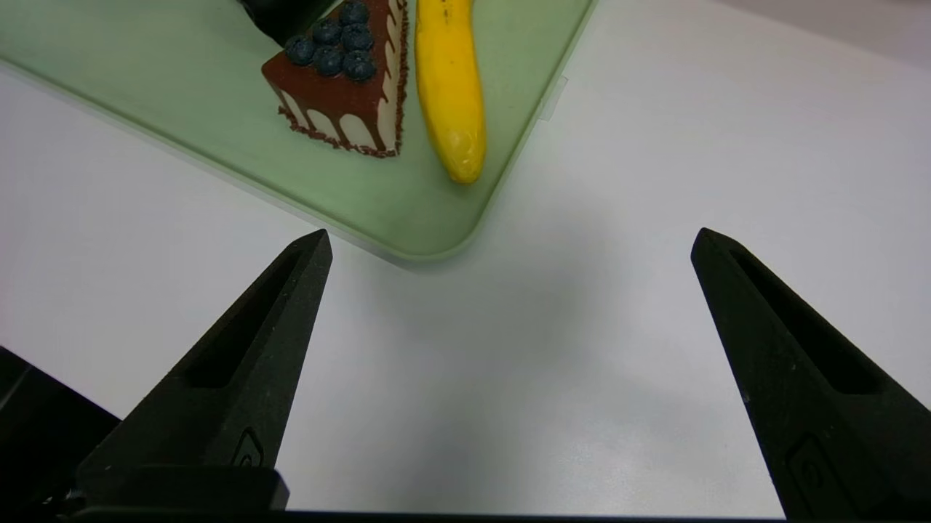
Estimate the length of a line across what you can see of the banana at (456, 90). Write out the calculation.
Physical size ≈ 3.2 cm
Endpoints: (419, 94), (481, 88)
Apparent size = √((481 − 419)² + (94 − 88)²) = 62 px
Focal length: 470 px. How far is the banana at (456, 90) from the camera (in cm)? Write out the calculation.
Depth = focal length × physical size / apparent size = 470 × 3.2 / 62 = 24.3 cm
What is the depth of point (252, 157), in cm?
27.8
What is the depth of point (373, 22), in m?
0.241
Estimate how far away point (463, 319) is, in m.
0.249
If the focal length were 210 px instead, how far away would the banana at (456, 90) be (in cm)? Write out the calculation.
Depth = focal length × physical size / apparent size = 210 × 3.2 / 62 = 10.8 cm
